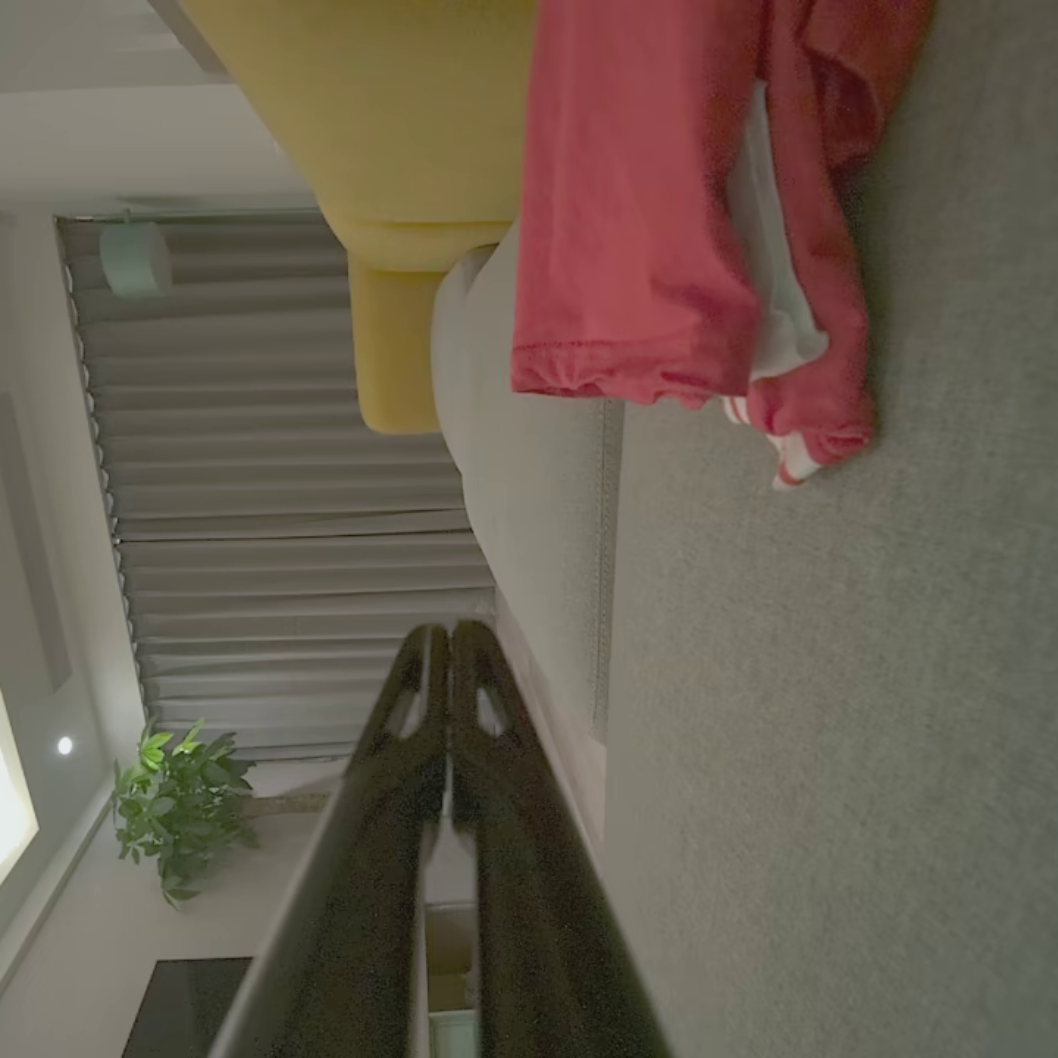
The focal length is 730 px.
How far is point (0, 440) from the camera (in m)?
3.260
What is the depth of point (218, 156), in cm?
216.8
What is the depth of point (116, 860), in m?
3.534
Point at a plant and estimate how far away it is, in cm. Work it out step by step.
Location: (184, 791)
Opposite edges: (178, 744), (191, 896)
Apparent span = √((191 - 178)² + (896 - 744)²) = 153 px
True span ≈ 71.1 cm
Depth = focal length × true span / apparent span = 730 × 71.1 / 153 = 339.2 cm
